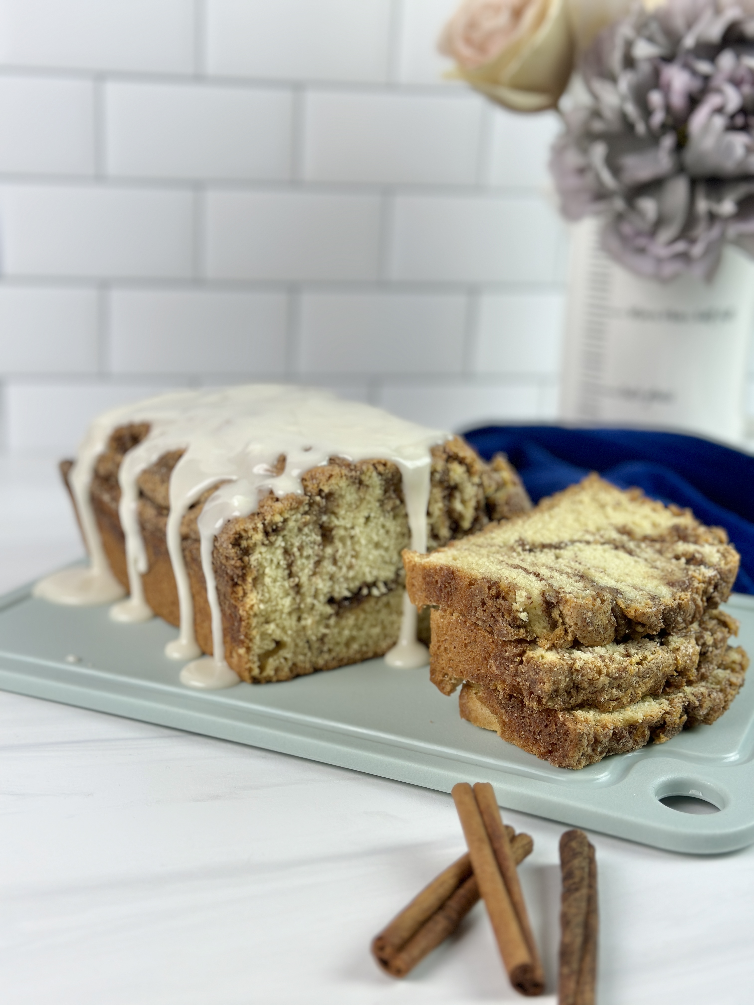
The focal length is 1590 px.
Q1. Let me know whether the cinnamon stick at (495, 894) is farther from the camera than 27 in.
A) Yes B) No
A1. B

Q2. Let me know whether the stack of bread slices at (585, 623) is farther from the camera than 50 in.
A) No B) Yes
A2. A

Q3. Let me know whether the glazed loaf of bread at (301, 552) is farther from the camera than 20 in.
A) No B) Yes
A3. B

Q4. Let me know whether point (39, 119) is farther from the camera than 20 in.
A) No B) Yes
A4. B

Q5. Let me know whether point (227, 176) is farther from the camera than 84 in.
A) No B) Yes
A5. A

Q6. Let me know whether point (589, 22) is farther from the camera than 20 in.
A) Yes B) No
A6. A

